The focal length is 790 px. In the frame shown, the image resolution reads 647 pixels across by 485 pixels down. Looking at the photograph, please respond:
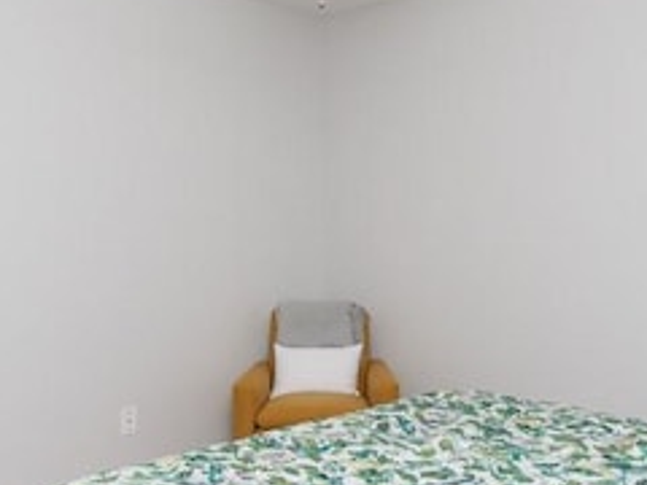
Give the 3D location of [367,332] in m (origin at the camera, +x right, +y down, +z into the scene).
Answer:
(0.24, 0.47, 4.06)

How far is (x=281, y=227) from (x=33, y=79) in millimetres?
1456

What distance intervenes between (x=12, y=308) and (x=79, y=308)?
289mm

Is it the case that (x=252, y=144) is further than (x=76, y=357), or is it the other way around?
(x=252, y=144)

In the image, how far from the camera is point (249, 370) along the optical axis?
4.04 meters

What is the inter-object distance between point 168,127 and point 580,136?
74.1 inches

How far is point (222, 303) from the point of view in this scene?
13.1 feet

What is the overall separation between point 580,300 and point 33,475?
2427 millimetres

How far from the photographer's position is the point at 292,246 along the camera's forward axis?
171 inches

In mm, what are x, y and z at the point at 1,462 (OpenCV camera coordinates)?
(-1287, 891, 3249)

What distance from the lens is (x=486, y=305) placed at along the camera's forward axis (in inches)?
146

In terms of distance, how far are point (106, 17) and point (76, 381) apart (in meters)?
1.58

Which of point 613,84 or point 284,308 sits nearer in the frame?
point 613,84

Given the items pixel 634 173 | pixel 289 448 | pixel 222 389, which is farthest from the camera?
pixel 222 389

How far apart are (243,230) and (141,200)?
0.60 meters

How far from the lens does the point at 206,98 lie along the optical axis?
3.95m

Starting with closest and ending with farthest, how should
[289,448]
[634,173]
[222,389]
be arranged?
1. [289,448]
2. [634,173]
3. [222,389]

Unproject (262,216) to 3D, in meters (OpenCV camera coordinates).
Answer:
(-0.31, -0.13, 4.20)

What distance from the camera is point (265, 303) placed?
419cm

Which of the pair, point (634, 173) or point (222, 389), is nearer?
point (634, 173)

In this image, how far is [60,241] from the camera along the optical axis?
3429 mm

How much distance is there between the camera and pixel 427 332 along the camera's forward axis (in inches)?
156

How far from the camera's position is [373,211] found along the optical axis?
166 inches
